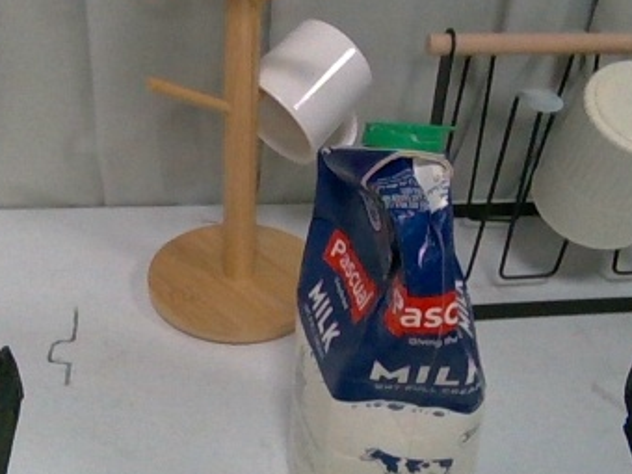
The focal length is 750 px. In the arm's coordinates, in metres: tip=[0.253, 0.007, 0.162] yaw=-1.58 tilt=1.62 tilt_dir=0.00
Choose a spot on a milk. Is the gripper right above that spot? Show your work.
Milk: pixel (389, 378)
Going straight down, the gripper lands: below the picture
Gap right in the picture ≈ 0.054 m
Gap up in the picture ≈ 0.145 m
Picture right, in the arm's axes = (cos(yaw), sin(yaw)) = (cos(-1.58), sin(-1.58)) = (-0.009, -1.000)
Picture up, in the arm's axes = (-sin(yaw), cos(yaw)) = (1.000, -0.009)
Move = gap right * picture right + gap up * picture up = 0.054 * (-0.009, -1.000) + 0.145 * (1.000, -0.009) = (0.145, -0.055) m
New position = tip + move = (0.253, 0.007) + (0.145, -0.055) = (0.398, -0.048) m
Distance to move = sqrt(0.145^2 + (-0.055)^2) = 0.155 m
Lined up (within 0.02 m)? 0.155 >= 0.02, so no
